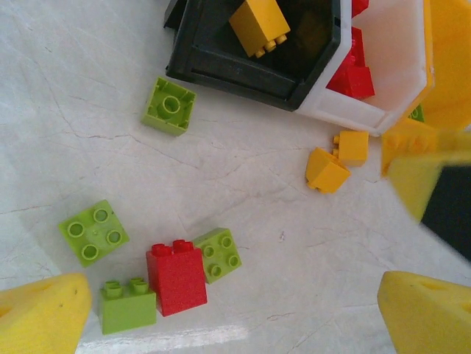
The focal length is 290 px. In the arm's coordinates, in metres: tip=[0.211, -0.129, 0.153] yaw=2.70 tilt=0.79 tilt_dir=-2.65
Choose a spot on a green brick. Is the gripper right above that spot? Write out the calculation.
Green brick: at (93, 232)
Where the gripper would land: (135, 251)
Gap right in the image ~ -0.031 m
Gap up in the image ~ 0.014 m
Image right, in the arm's axes = (cos(yaw), sin(yaw)) = (cos(2.70), sin(2.70)) = (-0.904, 0.427)
Image up, in the arm's axes = (-sin(yaw), cos(yaw)) = (-0.427, -0.904)
Move = gap right * image right + gap up * image up = -0.031 * (-0.904, 0.427) + 0.014 * (-0.427, -0.904) = (0.022, -0.026) m
New position = tip + move = (0.211, -0.129) + (0.022, -0.026) = (0.233, -0.155) m
Distance to move = sqrt(0.022**2 + (-0.026)**2) = 0.034 m
Lined up (within 0.02 m)? 0.034 >= 0.02, so no
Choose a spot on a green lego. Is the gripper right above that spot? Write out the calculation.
Green lego: at (221, 258)
Where the gripper would land: (135, 251)
Gap right in the image ~ 0.059 m
Gap up in the image ~ -0.006 m
Image right, in the arm's axes = (cos(yaw), sin(yaw)) = (cos(2.70), sin(2.70)) = (-0.904, 0.427)
Image up, in the arm's axes = (-sin(yaw), cos(yaw)) = (-0.427, -0.904)
Move = gap right * image right + gap up * image up = 0.059 * (-0.904, 0.427) + (-0.006) * (-0.427, -0.904) = (-0.051, 0.031) m
New position = tip + move = (0.211, -0.129) + (-0.051, 0.031) = (0.160, -0.098) m
Distance to move = sqrt((-0.051)**2 + 0.031**2) = 0.060 m
Lined up (within 0.02 m)? 0.060 >= 0.02, so no
